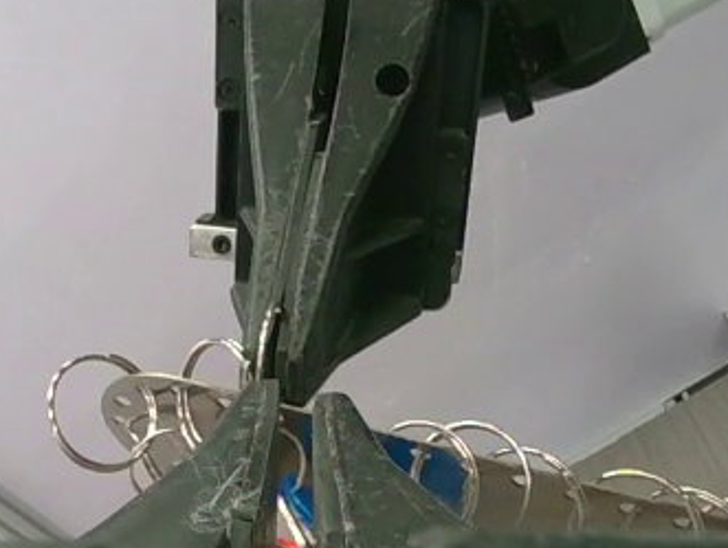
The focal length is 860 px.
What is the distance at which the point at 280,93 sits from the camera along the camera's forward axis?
0.658ft

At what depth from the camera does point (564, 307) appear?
2.688ft

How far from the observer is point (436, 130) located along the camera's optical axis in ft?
0.742

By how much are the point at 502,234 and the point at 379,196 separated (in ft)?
1.870

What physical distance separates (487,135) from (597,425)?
333 mm

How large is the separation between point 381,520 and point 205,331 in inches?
29.81

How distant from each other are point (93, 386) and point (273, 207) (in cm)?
73.3

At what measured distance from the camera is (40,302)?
0.809 metres

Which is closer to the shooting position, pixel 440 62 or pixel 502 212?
pixel 440 62

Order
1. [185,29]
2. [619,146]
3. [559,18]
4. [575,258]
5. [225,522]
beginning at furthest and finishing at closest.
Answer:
[575,258] > [619,146] > [185,29] > [559,18] > [225,522]

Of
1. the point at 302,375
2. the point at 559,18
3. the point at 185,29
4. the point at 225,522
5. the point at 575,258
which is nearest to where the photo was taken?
the point at 225,522

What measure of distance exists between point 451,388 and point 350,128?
0.689m

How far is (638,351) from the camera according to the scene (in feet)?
2.767

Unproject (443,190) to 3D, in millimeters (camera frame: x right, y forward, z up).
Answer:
(21, 231, 22)

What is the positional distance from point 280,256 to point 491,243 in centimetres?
62.0

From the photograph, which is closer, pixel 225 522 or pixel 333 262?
pixel 225 522

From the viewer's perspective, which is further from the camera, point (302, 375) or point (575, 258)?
point (575, 258)

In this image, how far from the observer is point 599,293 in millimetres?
813

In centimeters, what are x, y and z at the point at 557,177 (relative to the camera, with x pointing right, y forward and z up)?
(16.5, 75.6, 8.3)

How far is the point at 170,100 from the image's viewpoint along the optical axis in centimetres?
71.6

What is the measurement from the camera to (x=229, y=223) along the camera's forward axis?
0.252 meters

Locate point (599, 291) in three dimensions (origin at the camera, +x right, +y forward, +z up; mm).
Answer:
(217, 812, -17)

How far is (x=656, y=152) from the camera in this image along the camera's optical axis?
2.453ft
